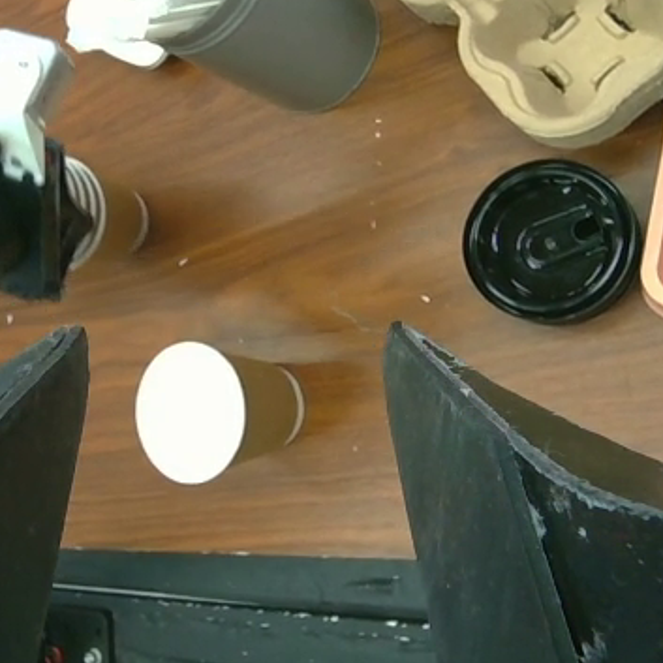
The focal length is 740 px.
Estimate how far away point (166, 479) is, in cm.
59.4
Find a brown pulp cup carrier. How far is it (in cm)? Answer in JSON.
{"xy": [577, 15], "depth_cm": 41.9}
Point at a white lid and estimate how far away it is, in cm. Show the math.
Location: (190, 412)
Edge pixels: (190, 342), (190, 483)
Span in the image = 483 − 342 = 141 px
Actual span ≈ 8.8 cm
Distance from the camera = focal length × actual span / span in the image = 740 × 8.8 / 141 = 46.2 cm
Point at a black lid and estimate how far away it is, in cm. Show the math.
Location: (553, 233)
Edge pixels: (464, 241), (641, 241)
Span in the image = 641 − 464 = 177 px
Actual span ≈ 9.1 cm
Distance from the camera = focal length × actual span / span in the image = 740 × 9.1 / 177 = 38.0 cm
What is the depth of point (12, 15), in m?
0.814
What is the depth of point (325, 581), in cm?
50.0
